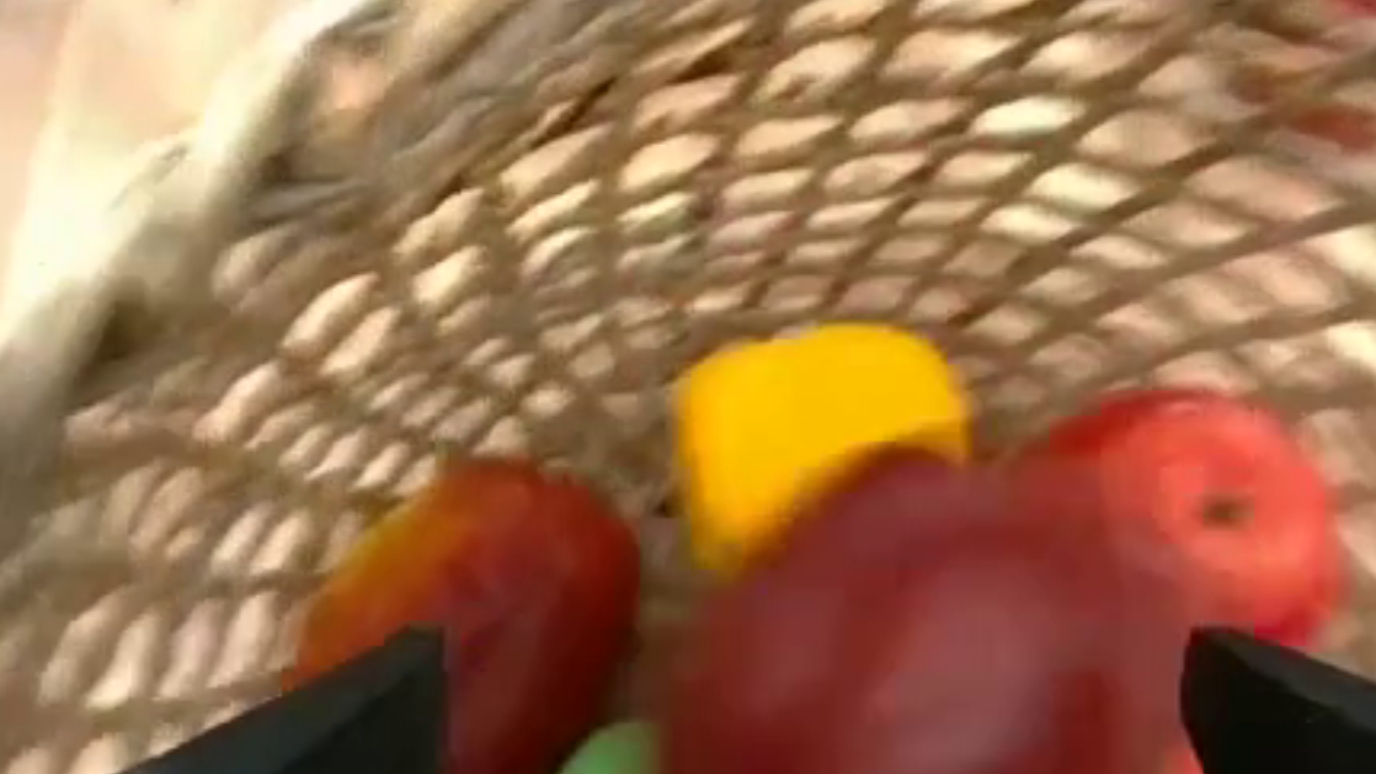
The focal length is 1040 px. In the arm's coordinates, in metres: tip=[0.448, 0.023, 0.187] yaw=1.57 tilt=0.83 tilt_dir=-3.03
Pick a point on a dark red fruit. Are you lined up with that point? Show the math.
Dark red fruit: at (920, 753)
Going straight down, the gripper lands at: (845, 759)
Offset right in the picture ≈ 0.011 m
Offset up in the picture ≈ 0.000 m
Picture right, in the arm's axes = (cos(yaw), sin(yaw)) = (cos(1.57), sin(1.57)) = (0.001, 1.000)
Picture up, in the arm's axes = (-sin(yaw), cos(yaw)) = (-1.000, 0.001)
Move = offset right * picture right + offset up * picture up = 0.011 * (0.001, 1.000) + 0.000 * (-1.000, 0.001) = (0.000, 0.011) m
Goal = tip + move = (0.448, 0.023) + (0.000, 0.011) = (0.448, 0.034) m
Distance to move = sqrt(0.000^2 + 0.011^2) = 0.011 m
Lined up (within 0.02 m)? 0.011 < 0.02, so yes
